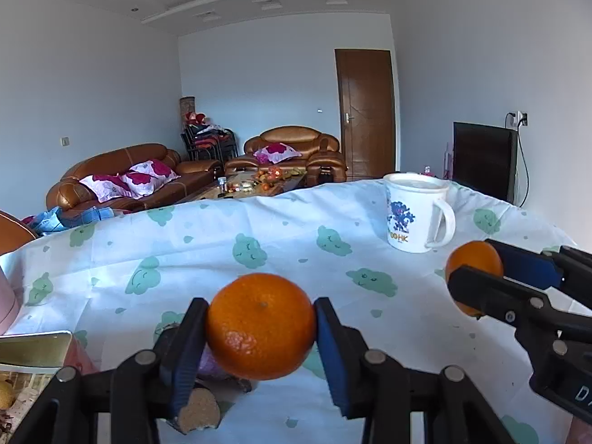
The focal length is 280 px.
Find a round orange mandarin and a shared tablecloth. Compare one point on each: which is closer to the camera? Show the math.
Round orange mandarin: pixel (260, 325), depth ~ 9.7 cm
Shared tablecloth: pixel (268, 233), depth ~ 40.0 cm
Comparison: 9.7 < 40.0
Closer: round orange mandarin
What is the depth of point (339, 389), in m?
0.072
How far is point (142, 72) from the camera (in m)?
3.209
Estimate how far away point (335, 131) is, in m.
3.959
